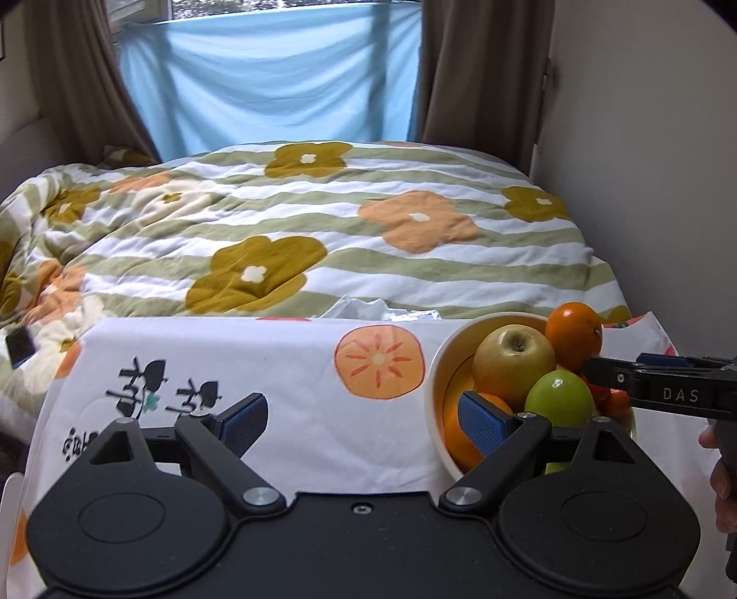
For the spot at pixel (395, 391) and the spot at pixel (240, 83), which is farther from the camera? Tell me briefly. The spot at pixel (240, 83) is more distant.
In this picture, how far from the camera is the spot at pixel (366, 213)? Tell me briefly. The camera is 31.8in from the spot at pixel (366, 213).
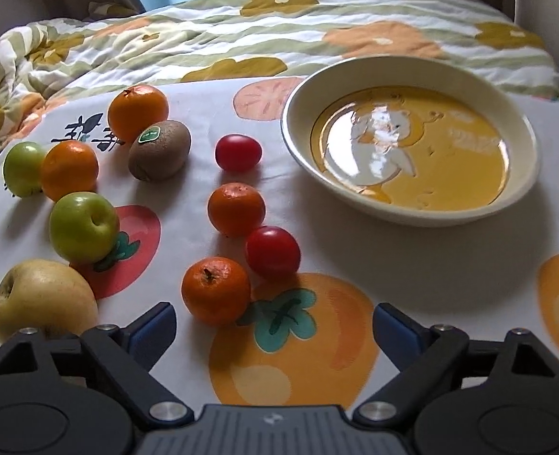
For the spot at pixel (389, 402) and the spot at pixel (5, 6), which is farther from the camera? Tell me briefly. The spot at pixel (5, 6) is more distant.
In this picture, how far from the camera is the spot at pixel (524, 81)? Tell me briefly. The camera is 22.9in from the spot at pixel (524, 81).
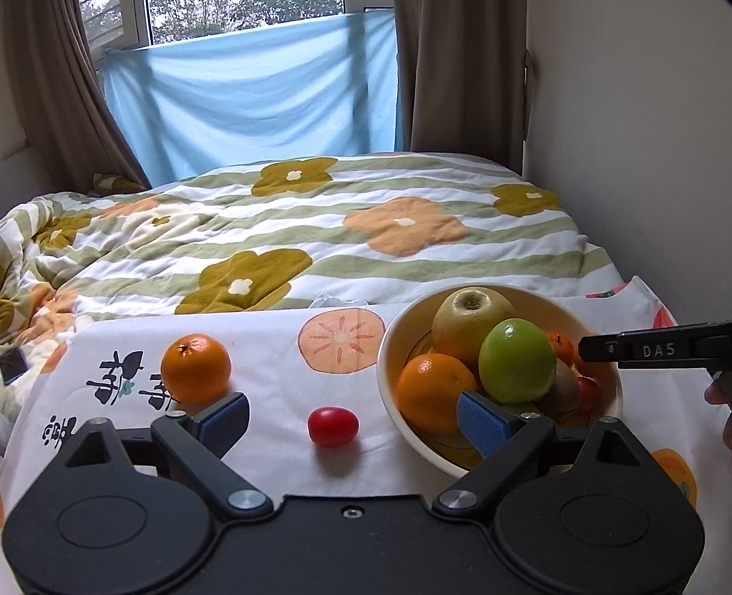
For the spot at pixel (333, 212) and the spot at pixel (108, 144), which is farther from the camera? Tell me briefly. The spot at pixel (108, 144) is more distant.
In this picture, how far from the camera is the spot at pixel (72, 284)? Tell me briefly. The camera is 29.9in from the spot at pixel (72, 284).
